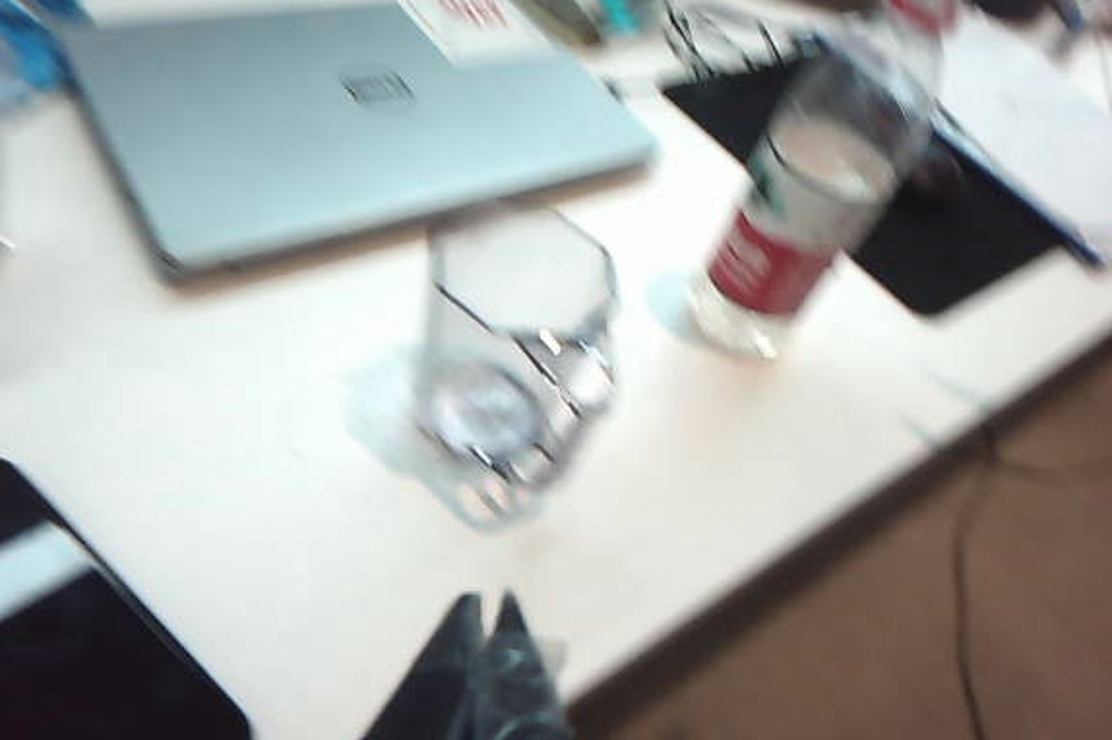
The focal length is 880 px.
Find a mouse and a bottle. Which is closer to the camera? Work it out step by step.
Mouse: at (936, 179), depth ≈ 65.3 cm
Bottle: at (847, 134), depth ≈ 40.0 cm
Depths: 40.0 < 65.3
Answer: bottle
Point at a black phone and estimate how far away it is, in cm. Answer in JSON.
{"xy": [49, 651], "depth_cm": 30.0}
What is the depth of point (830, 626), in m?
1.297
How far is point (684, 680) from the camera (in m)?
1.182
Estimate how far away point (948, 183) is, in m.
0.657
